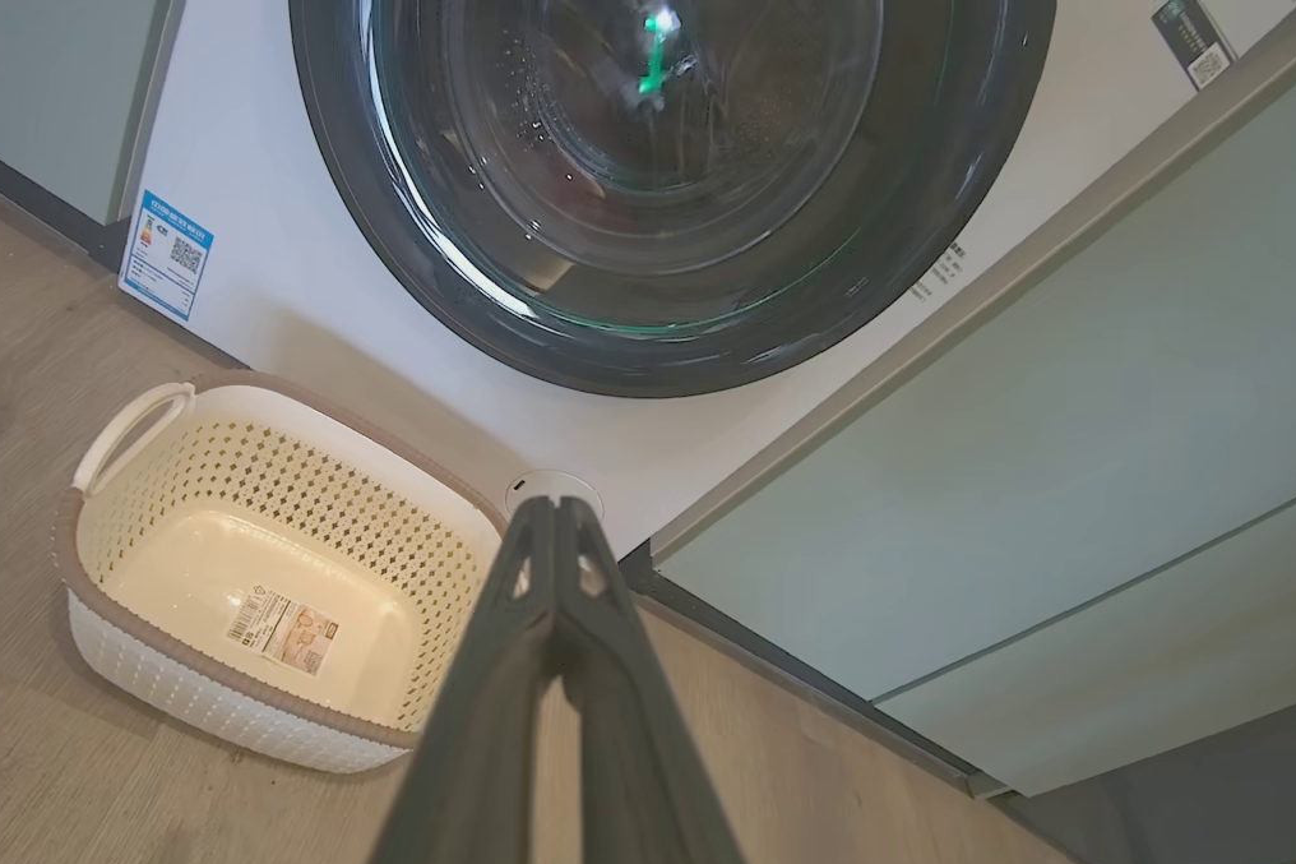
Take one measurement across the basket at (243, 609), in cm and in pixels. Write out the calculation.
Real size: about 25.0 cm
Edge pixels: (187, 722), (342, 412)
Size in the image = sqrt((342 - 187)^2 + (722 - 412)^2) = 347 px
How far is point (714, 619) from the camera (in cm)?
82.5
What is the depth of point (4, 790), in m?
0.371
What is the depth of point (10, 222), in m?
0.635
